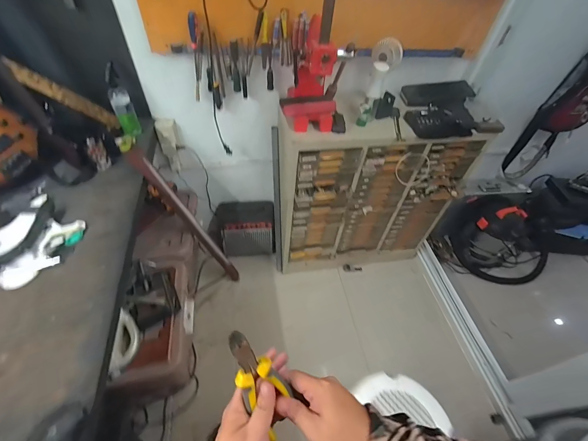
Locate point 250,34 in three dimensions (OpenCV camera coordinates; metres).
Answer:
(-0.146, -0.624, 0.966)

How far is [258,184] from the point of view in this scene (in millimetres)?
1497

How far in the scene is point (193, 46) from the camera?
97.6 centimetres

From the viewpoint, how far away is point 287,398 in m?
0.346

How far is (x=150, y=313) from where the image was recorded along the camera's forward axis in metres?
1.025

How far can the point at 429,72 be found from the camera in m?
1.259

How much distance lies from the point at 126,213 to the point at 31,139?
39.7 centimetres

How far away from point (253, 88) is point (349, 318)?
119.2 centimetres

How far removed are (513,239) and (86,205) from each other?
1937 millimetres

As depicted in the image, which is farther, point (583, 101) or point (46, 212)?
point (583, 101)

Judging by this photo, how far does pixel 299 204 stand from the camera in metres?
1.177

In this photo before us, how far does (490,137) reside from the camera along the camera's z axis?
41.81 inches

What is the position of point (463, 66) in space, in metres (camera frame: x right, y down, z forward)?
(0.713, -0.646, 1.209)

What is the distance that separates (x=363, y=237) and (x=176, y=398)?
1108 millimetres

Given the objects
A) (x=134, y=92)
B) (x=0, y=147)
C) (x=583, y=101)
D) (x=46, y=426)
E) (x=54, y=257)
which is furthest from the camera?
(x=583, y=101)

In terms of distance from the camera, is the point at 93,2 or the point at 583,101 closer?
the point at 93,2

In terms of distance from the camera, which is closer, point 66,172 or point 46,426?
point 46,426

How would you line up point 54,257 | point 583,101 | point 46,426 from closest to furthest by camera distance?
point 46,426 → point 54,257 → point 583,101

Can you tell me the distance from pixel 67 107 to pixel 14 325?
0.738 metres

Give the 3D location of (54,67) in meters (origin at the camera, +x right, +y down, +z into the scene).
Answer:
(-0.807, -0.516, 0.971)

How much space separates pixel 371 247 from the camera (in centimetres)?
154.3

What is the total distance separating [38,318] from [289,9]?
1.099m

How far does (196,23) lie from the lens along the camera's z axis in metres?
0.918
